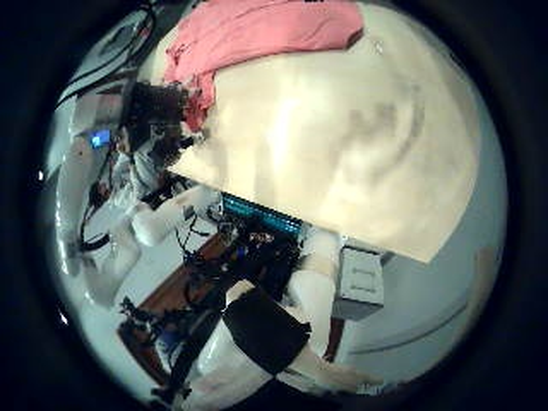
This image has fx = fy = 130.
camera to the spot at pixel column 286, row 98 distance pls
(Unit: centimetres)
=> 20.2 cm
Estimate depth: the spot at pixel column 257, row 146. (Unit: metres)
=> 0.279 m
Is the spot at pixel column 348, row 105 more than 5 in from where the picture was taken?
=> yes
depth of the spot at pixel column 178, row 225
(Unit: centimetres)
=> 36.6 cm
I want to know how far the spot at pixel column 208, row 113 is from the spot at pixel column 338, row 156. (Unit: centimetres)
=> 34.5 cm
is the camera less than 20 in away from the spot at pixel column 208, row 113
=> yes
